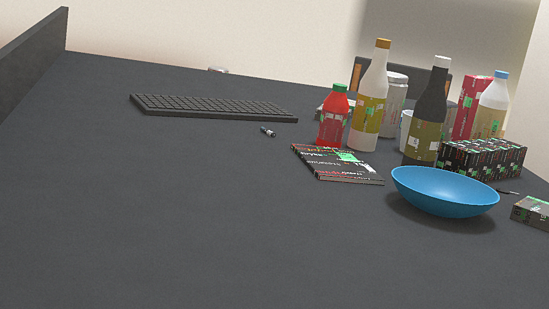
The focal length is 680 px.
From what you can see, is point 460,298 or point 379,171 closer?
point 460,298

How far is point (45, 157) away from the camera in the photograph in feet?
3.458

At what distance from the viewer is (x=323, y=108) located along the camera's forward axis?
1390 millimetres

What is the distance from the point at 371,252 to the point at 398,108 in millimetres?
686

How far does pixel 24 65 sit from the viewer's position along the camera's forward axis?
52.62 inches

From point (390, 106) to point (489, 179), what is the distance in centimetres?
28.5

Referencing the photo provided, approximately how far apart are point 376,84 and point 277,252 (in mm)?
617

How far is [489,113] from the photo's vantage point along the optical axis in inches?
59.43

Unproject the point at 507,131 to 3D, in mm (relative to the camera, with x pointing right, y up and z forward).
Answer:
(758, 75, 2220)

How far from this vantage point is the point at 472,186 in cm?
119.1

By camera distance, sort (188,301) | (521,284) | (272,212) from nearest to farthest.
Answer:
(188,301) → (521,284) → (272,212)

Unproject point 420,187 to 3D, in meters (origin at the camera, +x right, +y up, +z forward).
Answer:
(0.257, -0.059, 1.200)

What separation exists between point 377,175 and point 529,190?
0.341 meters

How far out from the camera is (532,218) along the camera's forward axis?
1137 millimetres

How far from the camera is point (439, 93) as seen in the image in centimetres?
124.9

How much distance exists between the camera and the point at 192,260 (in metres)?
0.803

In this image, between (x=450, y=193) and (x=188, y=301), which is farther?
(x=450, y=193)
